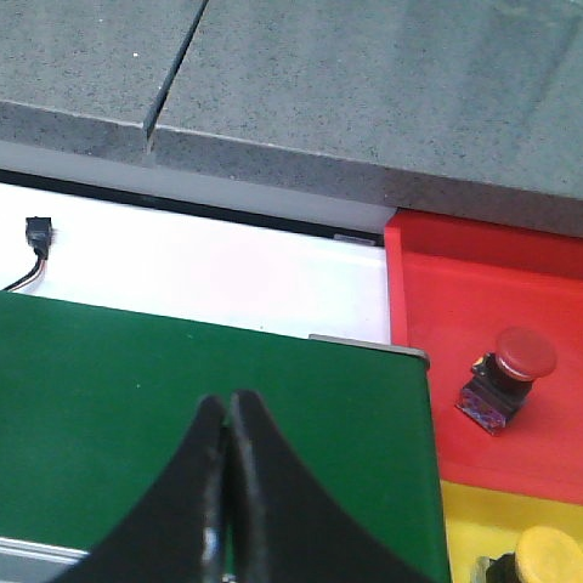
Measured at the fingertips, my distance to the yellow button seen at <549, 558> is 26.4 centimetres.
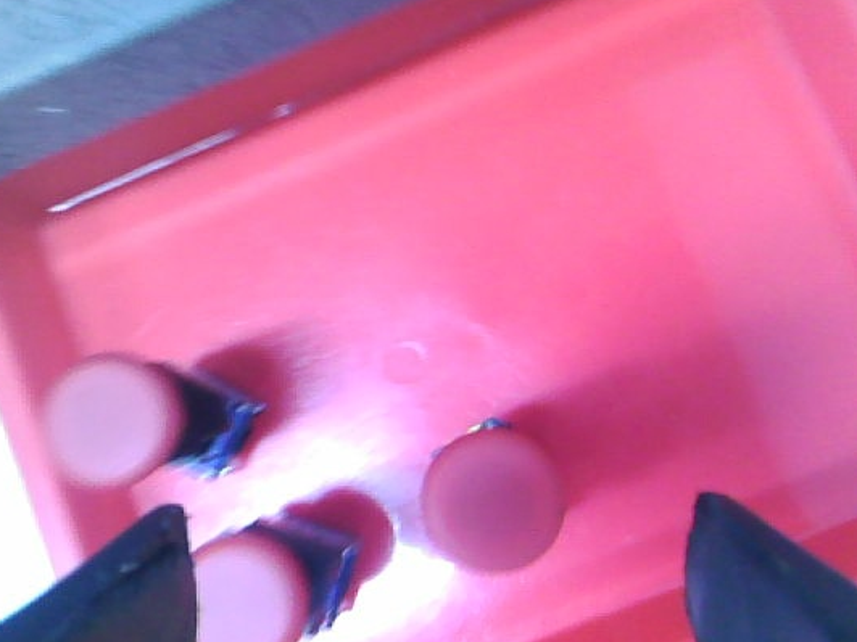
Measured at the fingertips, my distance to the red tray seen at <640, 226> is 20.5 centimetres.
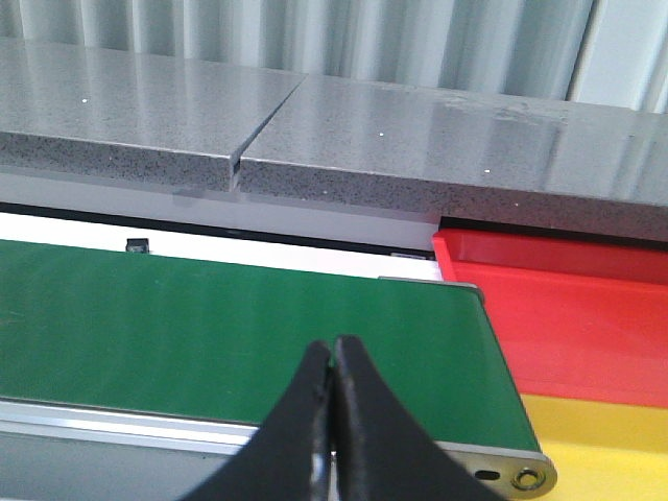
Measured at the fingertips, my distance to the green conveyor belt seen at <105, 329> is 22.7 centimetres.
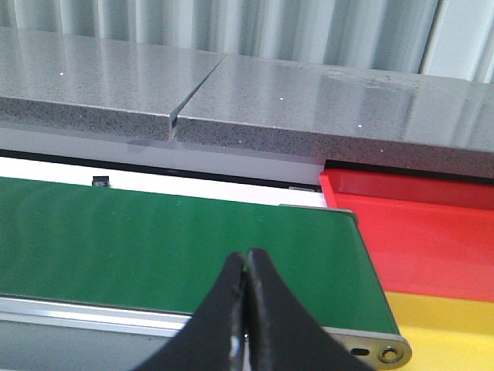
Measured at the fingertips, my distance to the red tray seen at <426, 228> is 44.4 centimetres.
